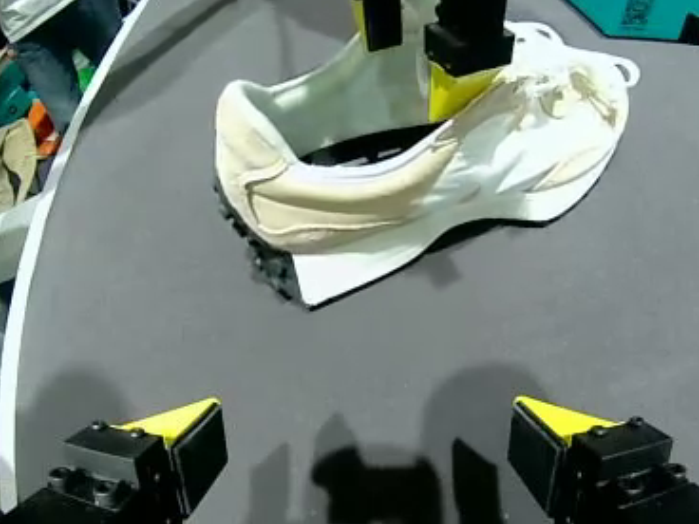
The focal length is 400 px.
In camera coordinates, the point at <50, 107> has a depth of 84.2 centimetres.
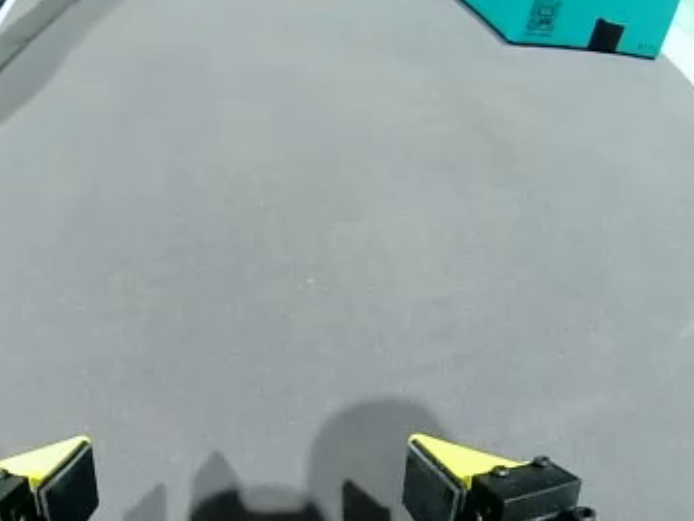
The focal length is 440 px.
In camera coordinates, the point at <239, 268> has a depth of 24.3 centimetres.
